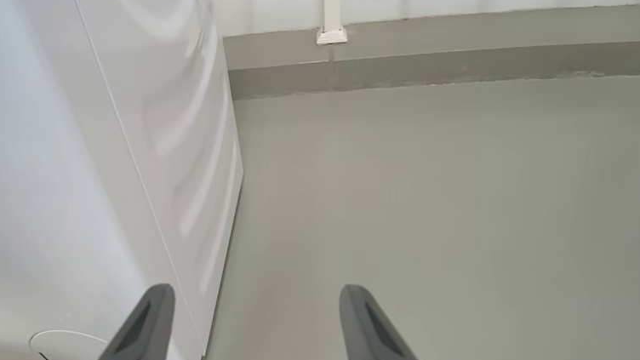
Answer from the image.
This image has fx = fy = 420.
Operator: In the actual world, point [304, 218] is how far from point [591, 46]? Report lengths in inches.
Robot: Roughly 29.0 in.
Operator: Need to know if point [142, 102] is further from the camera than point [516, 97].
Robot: No.
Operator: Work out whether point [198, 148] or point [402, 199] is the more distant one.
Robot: Point [402, 199].
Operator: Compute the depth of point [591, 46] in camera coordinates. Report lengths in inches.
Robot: Roughly 39.0 in.
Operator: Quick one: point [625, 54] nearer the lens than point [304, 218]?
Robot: No.
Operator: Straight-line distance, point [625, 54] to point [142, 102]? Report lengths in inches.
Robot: Roughly 40.9 in.
